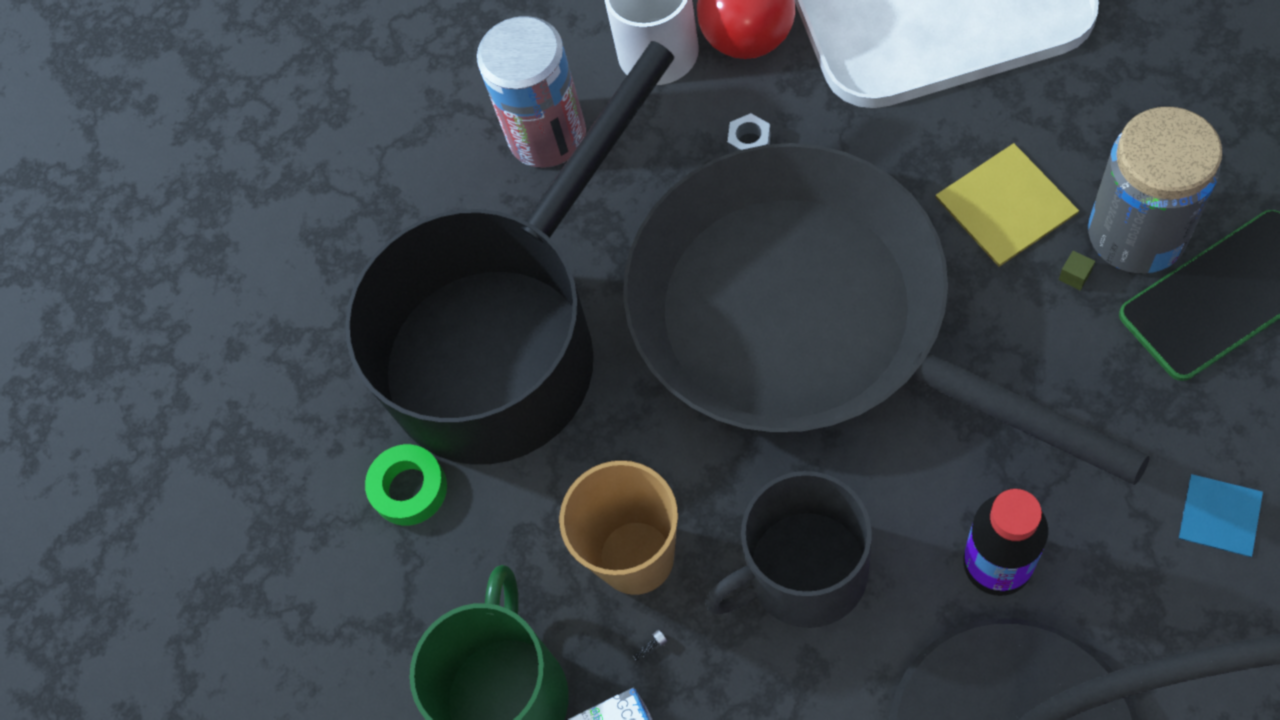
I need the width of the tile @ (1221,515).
4.9cm
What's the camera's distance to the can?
109.3cm
